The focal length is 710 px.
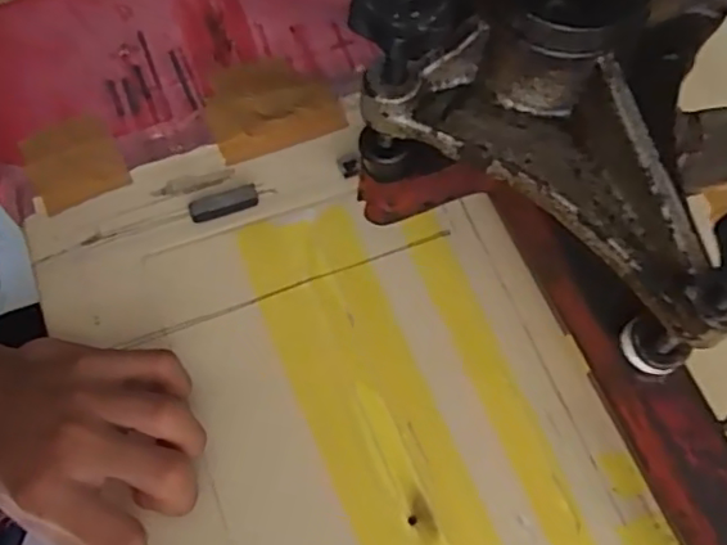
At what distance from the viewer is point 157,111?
40.8 cm

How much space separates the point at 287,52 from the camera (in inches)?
17.26

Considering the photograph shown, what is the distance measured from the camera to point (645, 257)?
0.819ft

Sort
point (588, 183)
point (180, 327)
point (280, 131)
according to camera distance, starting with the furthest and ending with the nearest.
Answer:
point (280, 131)
point (180, 327)
point (588, 183)

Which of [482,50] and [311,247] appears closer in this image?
[482,50]

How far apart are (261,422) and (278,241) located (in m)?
0.095

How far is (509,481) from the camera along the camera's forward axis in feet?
1.093

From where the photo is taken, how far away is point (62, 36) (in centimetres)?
42.9

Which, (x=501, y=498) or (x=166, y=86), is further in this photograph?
(x=166, y=86)

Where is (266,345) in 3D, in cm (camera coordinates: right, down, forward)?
(-4.8, 3.6, 35.4)

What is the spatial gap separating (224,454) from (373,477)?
69 millimetres

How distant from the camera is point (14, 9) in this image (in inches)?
17.24

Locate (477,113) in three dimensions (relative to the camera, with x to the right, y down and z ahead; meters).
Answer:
(0.043, -0.061, 0.273)

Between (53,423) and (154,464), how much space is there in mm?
52

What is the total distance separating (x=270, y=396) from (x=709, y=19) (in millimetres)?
253

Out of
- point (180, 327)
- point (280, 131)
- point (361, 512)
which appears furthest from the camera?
point (280, 131)

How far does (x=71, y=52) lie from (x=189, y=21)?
7.2 centimetres

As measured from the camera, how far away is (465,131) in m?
0.267

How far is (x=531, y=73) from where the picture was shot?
256 millimetres

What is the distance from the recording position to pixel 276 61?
1.419 ft

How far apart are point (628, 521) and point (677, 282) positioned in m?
0.141

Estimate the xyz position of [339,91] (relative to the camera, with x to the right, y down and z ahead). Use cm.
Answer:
(-1.4, -10.6, 42.0)

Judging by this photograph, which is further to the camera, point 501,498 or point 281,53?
point 281,53
